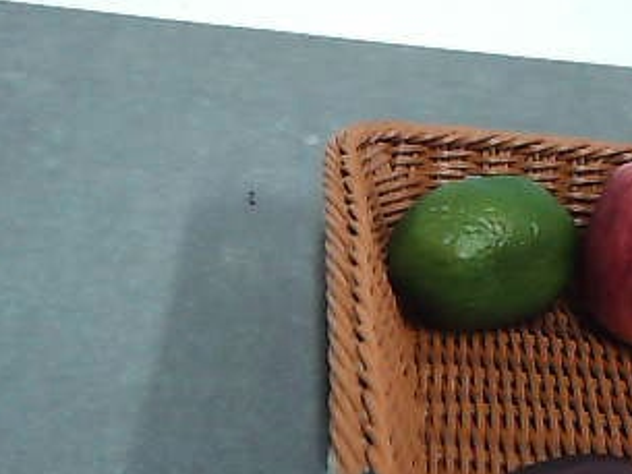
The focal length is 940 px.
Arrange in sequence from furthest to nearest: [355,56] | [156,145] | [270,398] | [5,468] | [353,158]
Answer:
[355,56], [156,145], [353,158], [270,398], [5,468]

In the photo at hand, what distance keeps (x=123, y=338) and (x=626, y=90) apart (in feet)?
1.557

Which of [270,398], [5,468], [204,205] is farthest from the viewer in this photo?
[204,205]

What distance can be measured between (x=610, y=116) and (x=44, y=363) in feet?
1.442

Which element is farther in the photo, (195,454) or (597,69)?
(597,69)

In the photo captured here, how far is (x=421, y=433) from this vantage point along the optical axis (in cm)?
30.8

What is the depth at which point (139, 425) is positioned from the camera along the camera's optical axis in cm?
31.8

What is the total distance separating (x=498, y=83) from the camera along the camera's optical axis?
2.230ft

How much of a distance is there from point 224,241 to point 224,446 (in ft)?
0.464

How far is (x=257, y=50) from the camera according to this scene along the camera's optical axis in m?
0.687

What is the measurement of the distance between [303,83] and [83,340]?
323 mm

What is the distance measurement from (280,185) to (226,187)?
0.028 m

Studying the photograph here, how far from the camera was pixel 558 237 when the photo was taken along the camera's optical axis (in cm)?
35.4

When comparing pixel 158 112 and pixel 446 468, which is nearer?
pixel 446 468

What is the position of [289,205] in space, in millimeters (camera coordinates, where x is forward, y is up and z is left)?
(474, 16, 13)

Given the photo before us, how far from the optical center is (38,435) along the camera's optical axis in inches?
12.16

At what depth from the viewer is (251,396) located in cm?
33.7

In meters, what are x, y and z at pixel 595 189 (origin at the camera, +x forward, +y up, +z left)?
(0.412, 0.021, -0.123)

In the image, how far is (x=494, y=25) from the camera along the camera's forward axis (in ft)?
2.390

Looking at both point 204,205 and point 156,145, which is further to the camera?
point 156,145

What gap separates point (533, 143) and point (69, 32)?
0.396 meters

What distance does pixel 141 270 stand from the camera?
16.01 inches

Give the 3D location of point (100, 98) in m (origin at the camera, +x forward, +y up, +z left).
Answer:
(0.575, 0.083, 0.129)
